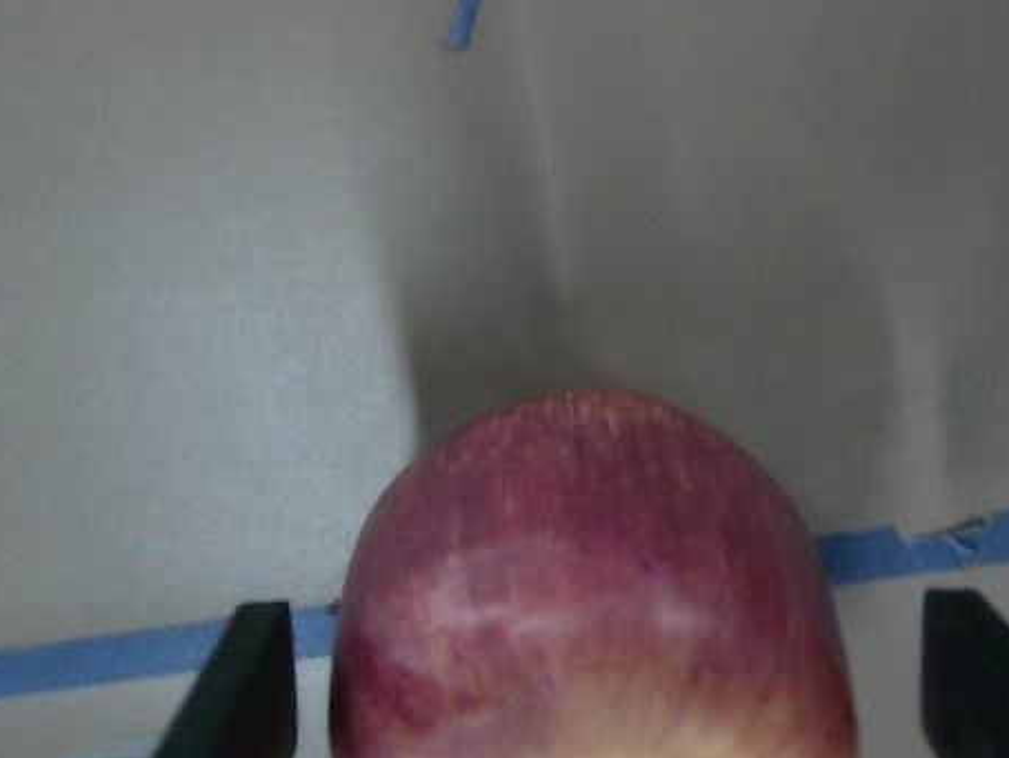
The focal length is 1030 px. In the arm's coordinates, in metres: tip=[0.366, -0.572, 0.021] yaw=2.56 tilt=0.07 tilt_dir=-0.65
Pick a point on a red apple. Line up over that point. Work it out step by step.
Red apple: pixel (587, 596)
Spot straight below the gripper: (600, 618)
Offset right in the picture ≈ -0.001 m
Offset up in the picture ≈ 0.018 m
Picture right, in the arm's axes = (cos(yaw), sin(yaw)) = (cos(2.56), sin(2.56)) = (-0.836, 0.549)
Picture up, in the arm's axes = (-sin(yaw), cos(yaw)) = (-0.549, -0.836)
Move = offset right × picture right + offset up × picture up = -0.001 × (-0.836, 0.549) + 0.018 × (-0.549, -0.836) = (-0.009, -0.016) m
Target = tip + move = (0.366, -0.572) + (-0.009, -0.016) = (0.357, -0.588) m
Distance to move = √((-0.009)² + (-0.016)²) = 0.018 m
Lined up to begin with (within 0.02 m)? 0.018 < 0.02, so yes
